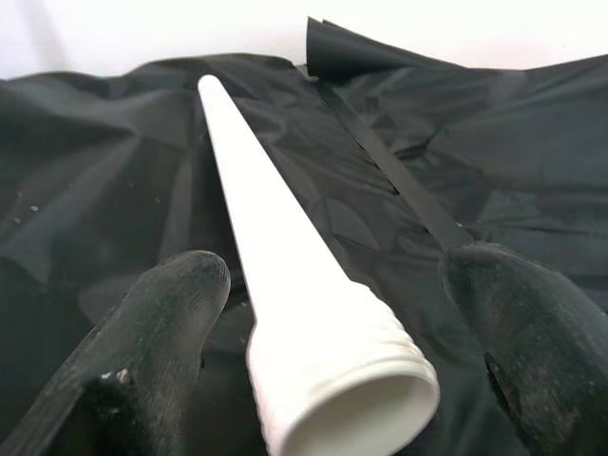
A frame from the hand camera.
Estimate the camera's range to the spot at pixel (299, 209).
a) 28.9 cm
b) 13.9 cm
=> b)
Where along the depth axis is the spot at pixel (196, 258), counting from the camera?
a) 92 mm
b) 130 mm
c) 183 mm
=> a)
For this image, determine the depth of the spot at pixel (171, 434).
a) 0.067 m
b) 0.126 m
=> a)
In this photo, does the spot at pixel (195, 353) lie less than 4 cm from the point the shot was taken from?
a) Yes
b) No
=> b)
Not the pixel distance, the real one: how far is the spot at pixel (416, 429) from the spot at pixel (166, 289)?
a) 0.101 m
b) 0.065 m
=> b)
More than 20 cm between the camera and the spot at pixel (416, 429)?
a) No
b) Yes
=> a)
